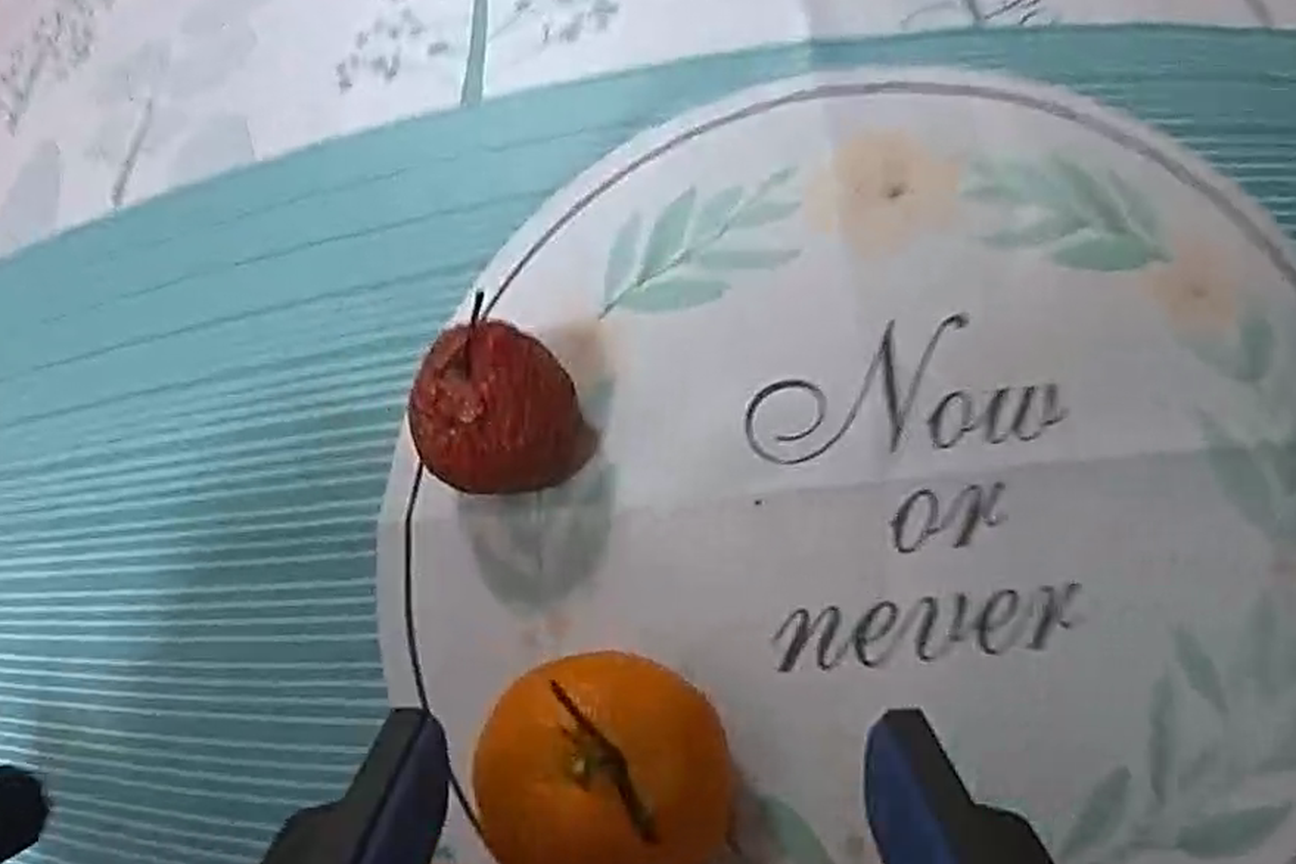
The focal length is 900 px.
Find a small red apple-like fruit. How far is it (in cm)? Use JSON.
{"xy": [491, 412], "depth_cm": 14.9}
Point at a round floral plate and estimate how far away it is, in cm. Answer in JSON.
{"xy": [975, 412], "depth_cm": 15.3}
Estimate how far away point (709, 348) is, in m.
0.17
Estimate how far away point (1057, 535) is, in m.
0.14
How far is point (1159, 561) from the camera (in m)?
0.14
